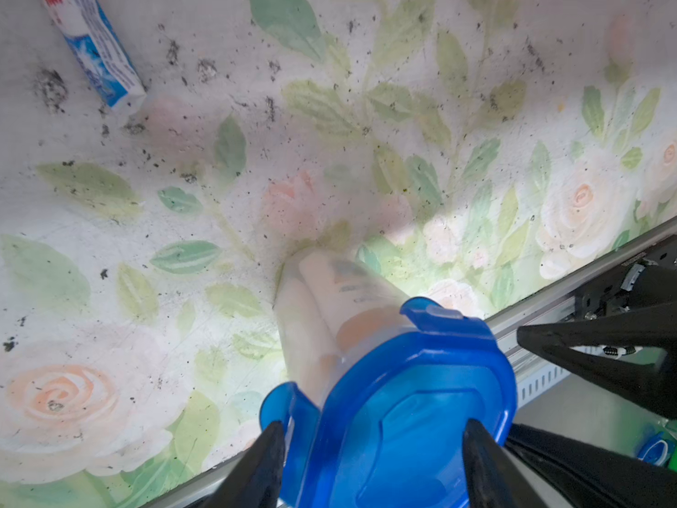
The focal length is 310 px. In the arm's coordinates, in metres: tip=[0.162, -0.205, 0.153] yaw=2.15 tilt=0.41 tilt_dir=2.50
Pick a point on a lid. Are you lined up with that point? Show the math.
Lid: pixel (404, 426)
Spot straight below the gripper: (372, 425)
Offset right in the image ≈ 0.013 m
Offset up in the image ≈ -0.006 m
Image right, in the arm's axes = (cos(yaw), sin(yaw)) = (cos(2.15), sin(2.15)) = (-0.547, 0.837)
Image up, in the arm's axes = (-sin(yaw), cos(yaw)) = (-0.837, -0.547)
Move = offset right · image right + offset up · image up = 0.013 · (-0.547, 0.837) + (-0.006) · (-0.837, -0.547) = (-0.002, 0.014) m
Target = tip + move = (0.162, -0.205) + (-0.002, 0.014) = (0.160, -0.191) m
Length of the move = √((-0.002)² + 0.014²) = 0.014 m
Lined up (within 0.02 m)? 0.014 < 0.02, so yes
